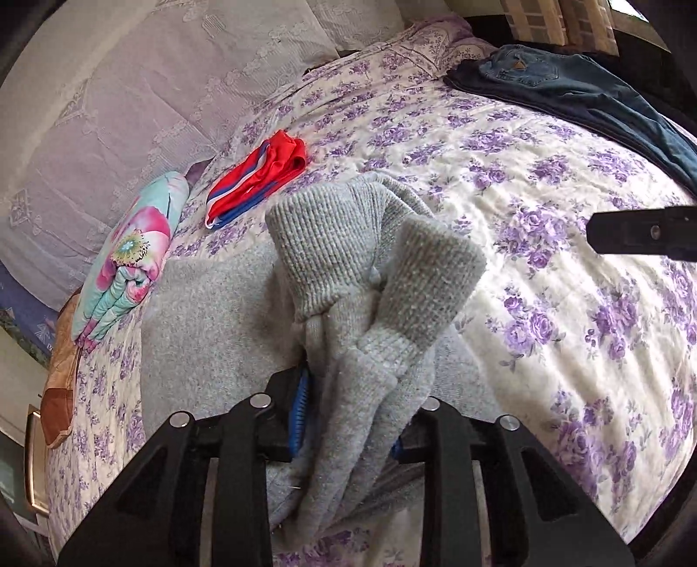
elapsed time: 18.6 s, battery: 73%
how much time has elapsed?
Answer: 18.6 seconds have elapsed.
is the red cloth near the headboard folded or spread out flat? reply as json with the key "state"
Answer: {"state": "folded"}
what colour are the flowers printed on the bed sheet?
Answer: purple
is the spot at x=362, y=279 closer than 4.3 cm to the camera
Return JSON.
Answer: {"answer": false}
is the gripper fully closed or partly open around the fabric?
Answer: partly open, gripping the fabric
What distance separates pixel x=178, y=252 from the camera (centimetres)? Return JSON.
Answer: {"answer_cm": 47.6}
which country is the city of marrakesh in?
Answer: marrakesh is in morocco.
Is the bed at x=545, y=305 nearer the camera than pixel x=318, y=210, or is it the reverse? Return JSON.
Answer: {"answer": "pixel x=318, y=210"}
